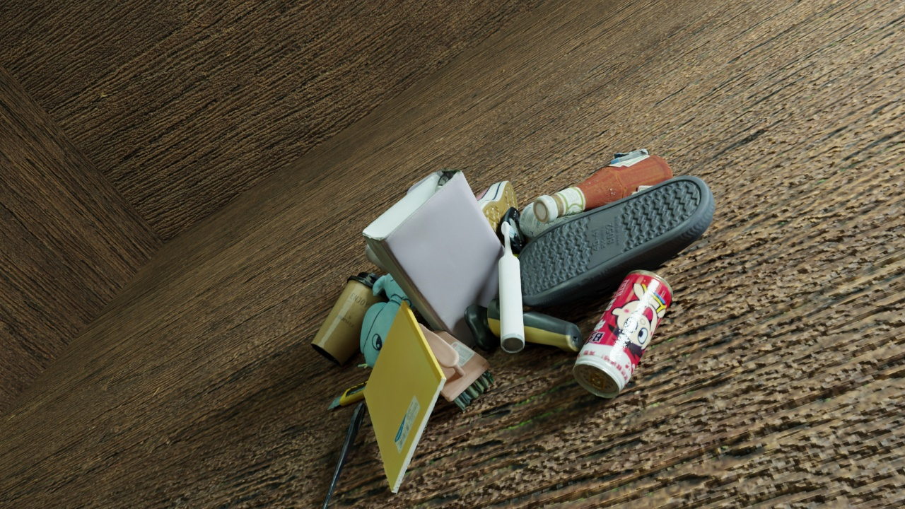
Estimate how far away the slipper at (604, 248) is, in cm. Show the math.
Edge pixels: (521, 284), (713, 198)
Actual span parallel to the image plane ≈ 24.3 cm
Span in pixels = √((713 - 521)² + (284 - 198)²) = 210 px
Focal length ≈ 650 px
Distance = focal length · actual span / span in pixels = 650 · 24.3 / 210 = 75.2 cm
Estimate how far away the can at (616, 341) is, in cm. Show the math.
Edge pixels: (659, 275), (588, 392)
Actual span parallel to the image plane ≈ 13.7 cm
Span in pixels = √((659 - 588)² + (392 - 275)²) = 137 px
Distance = focal length · actual span / span in pixels = 650 · 13.7 / 137 = 65.0 cm
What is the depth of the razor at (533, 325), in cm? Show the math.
Edge pixels: (468, 326), (577, 326)
Actual span parallel to the image plane ≈ 13.0 cm
Span in pixels = 577 - 468 = 109 px
Distance = focal length · actual span / span in pixels = 650 · 13.0 / 109 = 77.5 cm
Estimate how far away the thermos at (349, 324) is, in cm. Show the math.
Edge pixels: (377, 274), (327, 358)
Actual span parallel to the image plane ≈ 15.5 cm
Span in pixels = √((377 - 327)² + (358 - 274)²) = 98 px
Distance = focal length · actual span / span in pixels = 650 · 15.5 / 98 = 102.8 cm
